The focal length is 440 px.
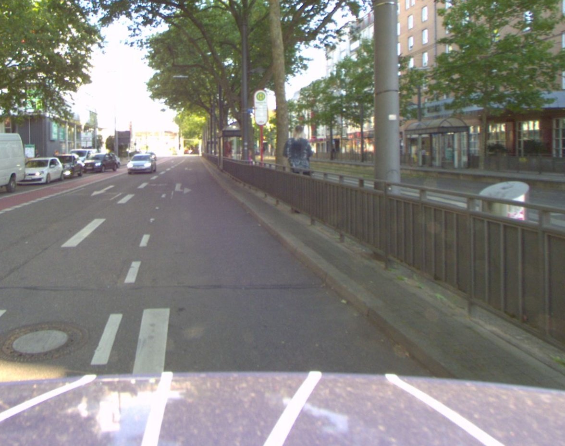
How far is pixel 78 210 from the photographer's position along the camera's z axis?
39.0ft

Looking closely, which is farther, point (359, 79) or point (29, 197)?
point (359, 79)

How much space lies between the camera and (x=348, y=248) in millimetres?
6418

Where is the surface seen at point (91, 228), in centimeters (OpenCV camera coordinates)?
(-418, 19, 896)

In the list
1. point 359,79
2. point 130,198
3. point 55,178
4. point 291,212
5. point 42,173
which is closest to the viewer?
point 291,212

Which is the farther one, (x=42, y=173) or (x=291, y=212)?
(x=42, y=173)

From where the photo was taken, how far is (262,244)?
7910 millimetres

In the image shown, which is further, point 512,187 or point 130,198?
point 512,187

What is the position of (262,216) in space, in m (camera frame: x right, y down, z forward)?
(-0.56, -0.14, 10.14)

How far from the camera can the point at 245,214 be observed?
11155 mm

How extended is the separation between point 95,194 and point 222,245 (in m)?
10.9

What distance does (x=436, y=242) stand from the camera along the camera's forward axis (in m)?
4.45

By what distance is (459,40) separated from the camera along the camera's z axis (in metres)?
25.8

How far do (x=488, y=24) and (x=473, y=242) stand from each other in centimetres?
2410

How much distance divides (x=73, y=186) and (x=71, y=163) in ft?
22.5

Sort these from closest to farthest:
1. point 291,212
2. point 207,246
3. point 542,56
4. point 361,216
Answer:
point 361,216
point 207,246
point 291,212
point 542,56

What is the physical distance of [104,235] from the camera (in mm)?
8260

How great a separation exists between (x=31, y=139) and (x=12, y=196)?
43.3 meters

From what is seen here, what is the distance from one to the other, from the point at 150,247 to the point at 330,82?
44.3m

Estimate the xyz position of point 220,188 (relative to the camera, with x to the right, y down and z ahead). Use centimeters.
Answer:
(-271, -139, 1825)

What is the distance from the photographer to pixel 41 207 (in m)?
12.4

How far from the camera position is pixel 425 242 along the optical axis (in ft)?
15.0

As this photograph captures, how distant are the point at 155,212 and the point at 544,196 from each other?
13.4m
